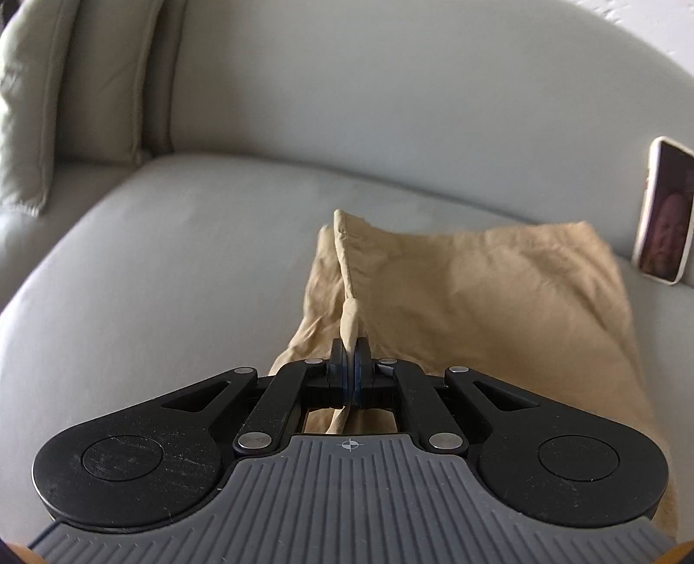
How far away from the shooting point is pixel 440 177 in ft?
1.08

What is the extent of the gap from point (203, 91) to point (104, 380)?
16.42 inches

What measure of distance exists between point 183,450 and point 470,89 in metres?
0.35

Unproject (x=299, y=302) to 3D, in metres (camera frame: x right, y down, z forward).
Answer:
(-0.035, 0.015, 0.198)

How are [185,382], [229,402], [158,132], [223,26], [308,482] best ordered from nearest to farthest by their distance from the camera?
[308,482] < [229,402] < [185,382] < [223,26] < [158,132]

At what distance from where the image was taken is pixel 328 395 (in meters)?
0.09

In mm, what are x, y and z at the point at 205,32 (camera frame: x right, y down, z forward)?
(-223, -363, 340)

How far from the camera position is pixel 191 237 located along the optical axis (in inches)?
9.33

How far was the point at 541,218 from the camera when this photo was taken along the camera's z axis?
0.30 metres

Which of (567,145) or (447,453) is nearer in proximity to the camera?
(447,453)

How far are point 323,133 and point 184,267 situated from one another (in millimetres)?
230

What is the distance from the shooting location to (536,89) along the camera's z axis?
24.7 cm

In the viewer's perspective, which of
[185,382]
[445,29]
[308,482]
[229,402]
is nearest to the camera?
[308,482]

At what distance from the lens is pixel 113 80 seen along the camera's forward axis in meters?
0.33

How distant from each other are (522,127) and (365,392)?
0.31 meters

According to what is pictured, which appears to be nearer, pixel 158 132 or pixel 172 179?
pixel 172 179

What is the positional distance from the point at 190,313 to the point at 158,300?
0.102 feet

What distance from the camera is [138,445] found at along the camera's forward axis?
1.96 inches

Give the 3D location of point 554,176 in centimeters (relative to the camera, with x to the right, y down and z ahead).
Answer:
(20.5, -10.5, 27.9)

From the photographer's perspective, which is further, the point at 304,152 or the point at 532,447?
the point at 304,152

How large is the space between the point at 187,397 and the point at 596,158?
37.5 centimetres

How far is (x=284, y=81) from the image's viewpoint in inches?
13.43

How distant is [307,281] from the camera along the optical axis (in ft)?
0.69
